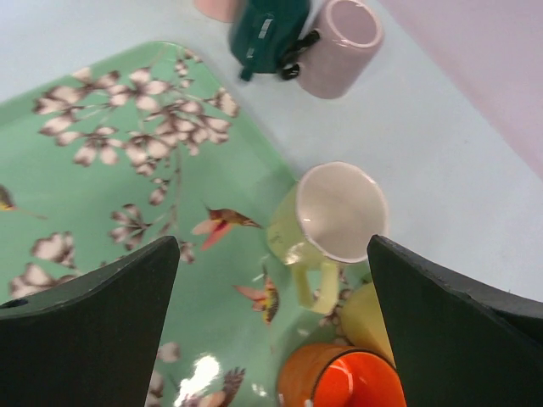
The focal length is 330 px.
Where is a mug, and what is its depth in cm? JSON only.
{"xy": [325, 222], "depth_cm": 35.2}
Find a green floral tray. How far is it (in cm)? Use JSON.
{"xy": [131, 152], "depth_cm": 33.5}
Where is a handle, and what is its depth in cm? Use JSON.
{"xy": [325, 304], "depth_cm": 25.4}
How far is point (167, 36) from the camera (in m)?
0.390
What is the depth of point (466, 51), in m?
0.480
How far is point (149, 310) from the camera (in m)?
0.116
